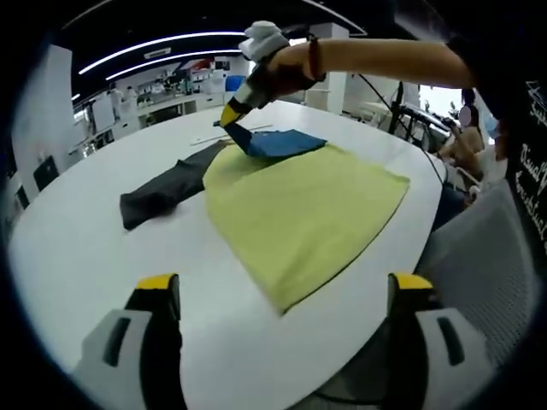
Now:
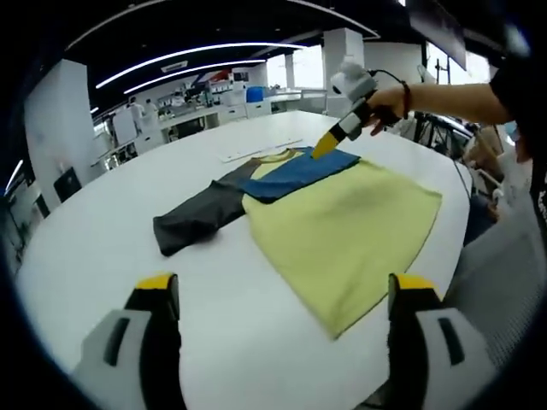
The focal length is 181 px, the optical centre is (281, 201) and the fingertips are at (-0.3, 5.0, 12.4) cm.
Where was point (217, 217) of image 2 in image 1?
[177, 191]
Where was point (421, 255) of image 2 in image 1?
[382, 235]
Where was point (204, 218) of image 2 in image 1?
[165, 192]
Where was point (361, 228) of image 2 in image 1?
[317, 205]
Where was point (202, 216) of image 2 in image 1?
[164, 190]
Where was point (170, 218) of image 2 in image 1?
[135, 194]
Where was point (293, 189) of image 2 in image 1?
[253, 167]
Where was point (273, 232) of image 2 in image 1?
[226, 206]
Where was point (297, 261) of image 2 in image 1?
[246, 234]
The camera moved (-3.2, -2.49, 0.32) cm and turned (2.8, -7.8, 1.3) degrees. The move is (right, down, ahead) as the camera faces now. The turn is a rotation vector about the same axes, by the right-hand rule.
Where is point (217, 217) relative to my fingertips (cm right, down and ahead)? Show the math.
Match in image 1: (177, 191)
Lens distortion: too large to triangulate
Depth by eye ≈ 29.8 cm
Right of the camera ≈ -11.1 cm
Down from the camera ≈ 2.8 cm
From the fingertips = (right, down, depth) − fingertips = (-11.1, 2.8, 29.8) − (-0.3, 5.0, 12.4) = (-10.8, -2.2, 17.4) cm
Between the fingers? no
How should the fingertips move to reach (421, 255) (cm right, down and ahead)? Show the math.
Match in image 1: (382, 235)
Lens distortion: too large to triangulate
Depth by eye ≈ 19.9 cm
Right of the camera ≈ 20.9 cm
Down from the camera ≈ 8.1 cm
From the fingertips = (right, down, depth) − fingertips = (20.9, 8.1, 19.9) − (-0.3, 5.0, 12.4) = (21.2, 3.1, 7.5) cm
Between the fingers? no
